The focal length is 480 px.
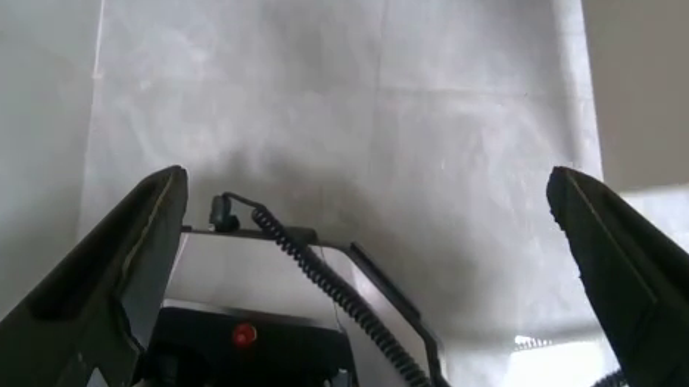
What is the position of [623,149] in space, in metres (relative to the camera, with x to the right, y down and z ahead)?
(0.306, -0.048, 0.536)

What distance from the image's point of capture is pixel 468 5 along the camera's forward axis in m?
0.80

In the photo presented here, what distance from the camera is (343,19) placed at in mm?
847

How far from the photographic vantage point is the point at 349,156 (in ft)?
2.73

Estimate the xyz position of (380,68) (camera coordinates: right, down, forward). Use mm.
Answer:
(62, -213, 830)

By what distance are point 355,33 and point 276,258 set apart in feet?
1.48

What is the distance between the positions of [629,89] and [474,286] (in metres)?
0.39

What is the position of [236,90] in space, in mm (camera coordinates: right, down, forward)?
(-198, -188, 885)

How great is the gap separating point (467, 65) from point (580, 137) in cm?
21.0

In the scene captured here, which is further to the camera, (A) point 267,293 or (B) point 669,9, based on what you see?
(A) point 267,293

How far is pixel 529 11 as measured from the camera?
781 millimetres

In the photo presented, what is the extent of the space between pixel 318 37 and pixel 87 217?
57.0cm

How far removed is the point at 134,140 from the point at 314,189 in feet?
1.23

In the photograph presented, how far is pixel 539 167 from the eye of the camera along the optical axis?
76.7 cm

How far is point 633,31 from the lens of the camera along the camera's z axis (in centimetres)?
48.2

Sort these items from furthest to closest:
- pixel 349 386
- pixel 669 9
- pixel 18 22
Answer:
1. pixel 18 22
2. pixel 349 386
3. pixel 669 9

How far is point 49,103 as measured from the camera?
2.798ft

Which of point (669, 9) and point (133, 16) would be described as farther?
point (133, 16)

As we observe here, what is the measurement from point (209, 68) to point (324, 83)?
8.86 inches

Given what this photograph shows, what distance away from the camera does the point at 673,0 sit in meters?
0.40

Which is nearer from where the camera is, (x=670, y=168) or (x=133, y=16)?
(x=670, y=168)

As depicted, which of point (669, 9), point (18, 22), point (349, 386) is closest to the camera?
point (669, 9)

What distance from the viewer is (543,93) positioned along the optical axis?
77.1 centimetres
